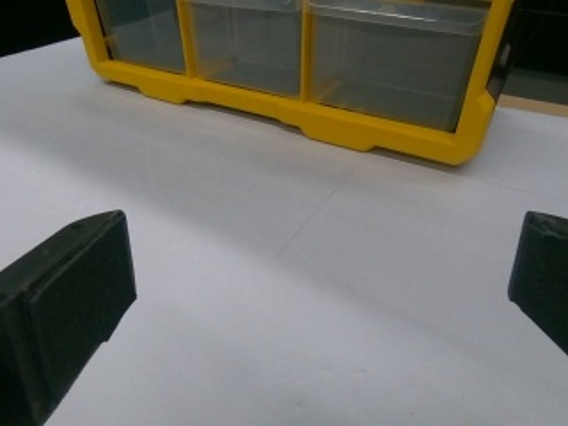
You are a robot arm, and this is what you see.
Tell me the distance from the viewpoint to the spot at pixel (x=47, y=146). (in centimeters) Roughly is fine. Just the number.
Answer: 31
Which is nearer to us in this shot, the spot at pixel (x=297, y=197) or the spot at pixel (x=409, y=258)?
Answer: spot at pixel (x=409, y=258)
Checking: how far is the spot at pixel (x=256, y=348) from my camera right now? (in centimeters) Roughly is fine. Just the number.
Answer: 17
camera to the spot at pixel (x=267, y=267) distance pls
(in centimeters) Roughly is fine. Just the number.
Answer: 21
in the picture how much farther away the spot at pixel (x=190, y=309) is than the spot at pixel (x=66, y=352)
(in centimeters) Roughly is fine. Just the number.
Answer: 12
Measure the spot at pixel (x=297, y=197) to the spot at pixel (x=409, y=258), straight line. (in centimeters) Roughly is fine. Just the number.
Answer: 8
